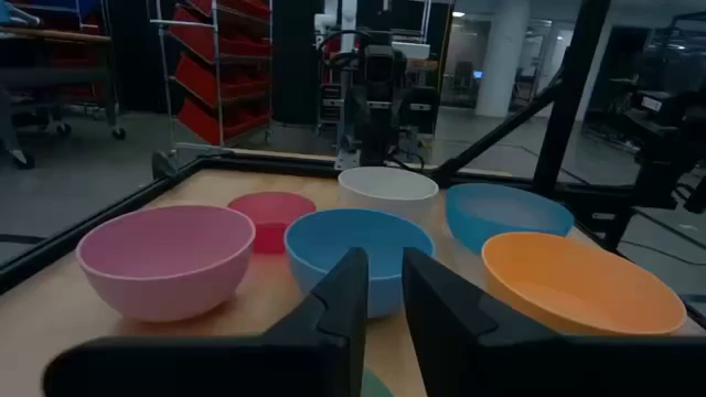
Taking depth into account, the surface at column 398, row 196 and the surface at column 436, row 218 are 7.5 cm apart.
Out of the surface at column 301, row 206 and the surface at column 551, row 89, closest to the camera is the surface at column 301, row 206.
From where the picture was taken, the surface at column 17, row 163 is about 276.6 cm away.
